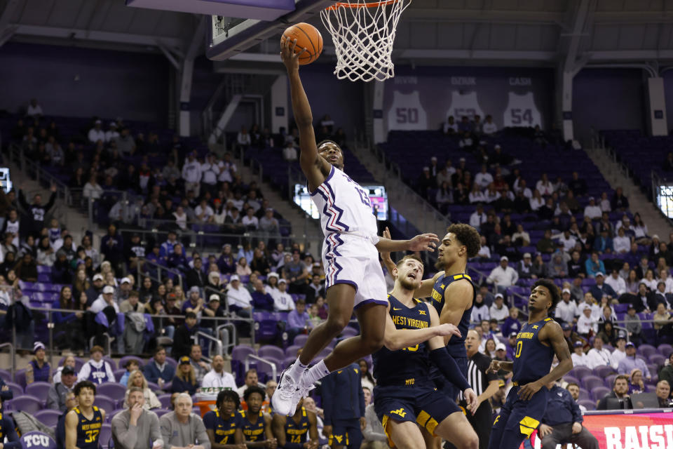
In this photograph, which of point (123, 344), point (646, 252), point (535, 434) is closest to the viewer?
point (535, 434)

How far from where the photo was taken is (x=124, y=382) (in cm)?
1350

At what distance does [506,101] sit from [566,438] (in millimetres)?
24757

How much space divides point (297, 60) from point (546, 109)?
28184 millimetres

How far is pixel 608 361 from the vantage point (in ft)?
58.4

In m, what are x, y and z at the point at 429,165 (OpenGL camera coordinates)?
(3.01, 1.92, -28.64)

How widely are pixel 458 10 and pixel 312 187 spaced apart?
23807 mm

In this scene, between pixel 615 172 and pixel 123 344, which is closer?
pixel 123 344

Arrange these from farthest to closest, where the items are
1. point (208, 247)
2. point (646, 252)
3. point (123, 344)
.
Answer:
point (646, 252) > point (208, 247) > point (123, 344)

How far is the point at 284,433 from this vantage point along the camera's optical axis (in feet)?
41.1

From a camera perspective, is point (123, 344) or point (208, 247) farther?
point (208, 247)

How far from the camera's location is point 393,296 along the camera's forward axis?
24.9ft

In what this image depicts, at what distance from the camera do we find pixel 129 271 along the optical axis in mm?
17953

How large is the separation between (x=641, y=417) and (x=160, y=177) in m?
14.7

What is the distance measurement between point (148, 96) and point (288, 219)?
340 inches

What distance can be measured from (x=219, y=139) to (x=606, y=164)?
13.5 m

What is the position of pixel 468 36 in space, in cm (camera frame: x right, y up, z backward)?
(454, 646, -3039)

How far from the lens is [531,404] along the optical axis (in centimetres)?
825

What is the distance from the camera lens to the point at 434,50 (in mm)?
30453

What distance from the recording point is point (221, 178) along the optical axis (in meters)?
24.4

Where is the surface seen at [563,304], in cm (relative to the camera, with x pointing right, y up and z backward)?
(506, -177, -1969)

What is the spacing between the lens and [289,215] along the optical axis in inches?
964

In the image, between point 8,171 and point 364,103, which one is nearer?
point 8,171
